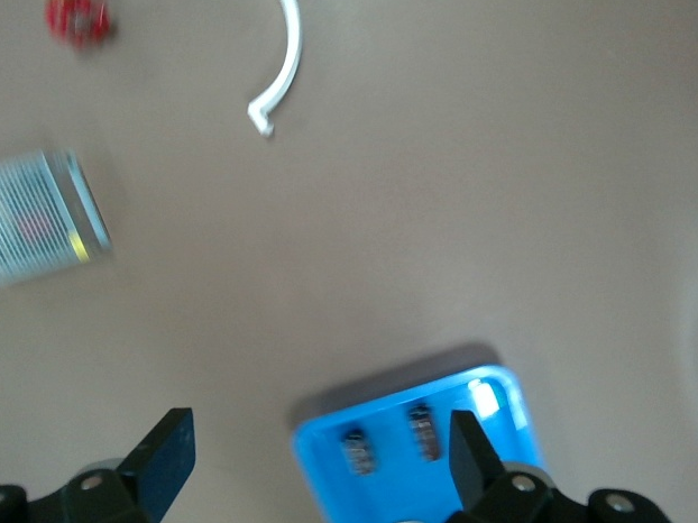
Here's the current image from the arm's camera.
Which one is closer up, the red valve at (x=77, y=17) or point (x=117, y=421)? red valve at (x=77, y=17)
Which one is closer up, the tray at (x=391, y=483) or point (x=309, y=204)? point (x=309, y=204)
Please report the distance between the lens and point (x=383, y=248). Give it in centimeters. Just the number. 46.5
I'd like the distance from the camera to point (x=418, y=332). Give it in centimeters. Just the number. 49.1
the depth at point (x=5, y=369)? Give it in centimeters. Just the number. 50.0
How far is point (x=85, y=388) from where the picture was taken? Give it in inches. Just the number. 20.0
